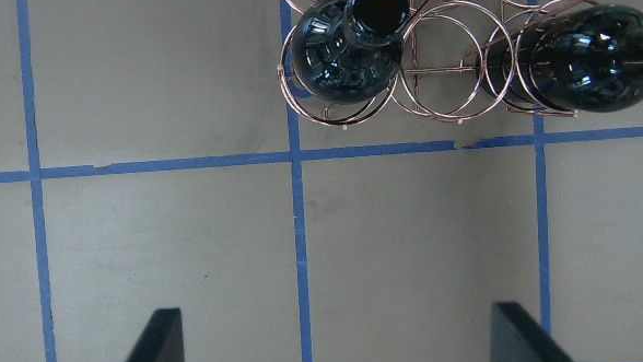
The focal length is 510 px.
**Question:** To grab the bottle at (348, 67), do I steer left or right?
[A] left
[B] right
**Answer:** [B] right

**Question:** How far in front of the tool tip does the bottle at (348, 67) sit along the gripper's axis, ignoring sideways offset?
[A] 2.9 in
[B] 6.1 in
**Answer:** [B] 6.1 in

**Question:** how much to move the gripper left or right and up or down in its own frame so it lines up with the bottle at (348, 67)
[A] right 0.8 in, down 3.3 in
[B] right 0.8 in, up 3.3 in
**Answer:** [B] right 0.8 in, up 3.3 in

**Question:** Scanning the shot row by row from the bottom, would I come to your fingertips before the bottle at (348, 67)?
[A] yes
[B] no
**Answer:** [A] yes

